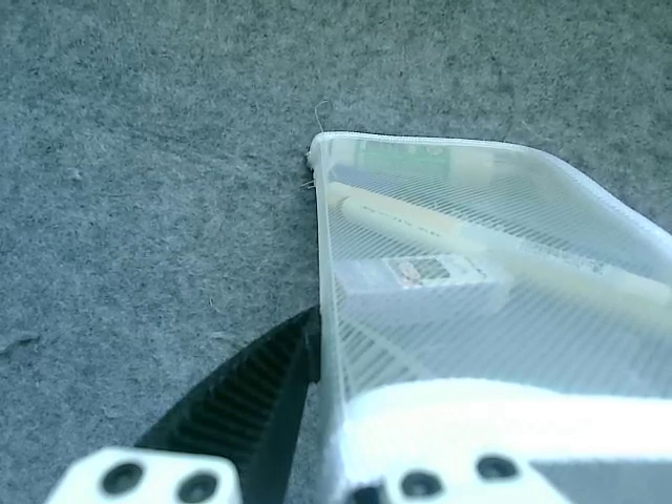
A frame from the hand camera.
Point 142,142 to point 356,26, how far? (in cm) 12.3 cm
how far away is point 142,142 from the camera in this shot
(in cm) 24.4 cm
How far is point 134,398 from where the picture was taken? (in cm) 25.8 cm
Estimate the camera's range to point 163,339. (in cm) 25.4 cm
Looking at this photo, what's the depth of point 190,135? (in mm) 243 mm
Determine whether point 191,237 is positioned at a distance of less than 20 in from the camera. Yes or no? yes
